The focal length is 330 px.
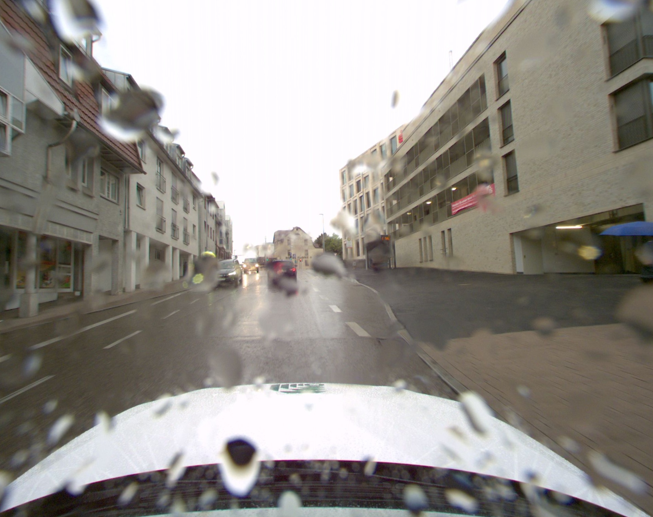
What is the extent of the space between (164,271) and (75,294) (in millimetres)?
11463

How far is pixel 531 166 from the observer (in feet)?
60.7

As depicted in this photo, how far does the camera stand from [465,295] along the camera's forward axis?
11577 mm

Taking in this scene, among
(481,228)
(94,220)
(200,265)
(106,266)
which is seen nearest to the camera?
(94,220)

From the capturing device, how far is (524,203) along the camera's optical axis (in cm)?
1902

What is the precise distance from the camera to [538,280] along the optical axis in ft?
46.8

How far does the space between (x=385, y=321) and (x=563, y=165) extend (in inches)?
542

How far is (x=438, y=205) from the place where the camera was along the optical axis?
93.0 ft

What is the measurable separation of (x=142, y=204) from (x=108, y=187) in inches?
156

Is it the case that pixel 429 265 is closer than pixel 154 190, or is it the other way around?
pixel 154 190

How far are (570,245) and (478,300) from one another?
13564mm

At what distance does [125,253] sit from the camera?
16331 millimetres

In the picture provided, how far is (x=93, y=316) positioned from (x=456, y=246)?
2349cm

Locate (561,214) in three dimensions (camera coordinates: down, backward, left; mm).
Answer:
(-2005, -16808, -10794)

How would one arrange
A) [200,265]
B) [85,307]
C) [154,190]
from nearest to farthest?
[85,307], [154,190], [200,265]

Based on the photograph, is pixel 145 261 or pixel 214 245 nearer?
pixel 145 261

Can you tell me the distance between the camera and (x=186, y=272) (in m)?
32.9

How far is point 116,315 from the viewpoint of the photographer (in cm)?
949

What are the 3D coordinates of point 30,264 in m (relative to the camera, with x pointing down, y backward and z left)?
(0.20, -9.80, 9.55)

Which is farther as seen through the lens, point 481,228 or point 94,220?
point 481,228

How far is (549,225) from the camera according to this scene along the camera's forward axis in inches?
807

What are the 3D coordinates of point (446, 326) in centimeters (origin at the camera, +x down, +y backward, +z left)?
(140, -732, -247)

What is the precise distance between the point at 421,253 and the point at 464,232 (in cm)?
699
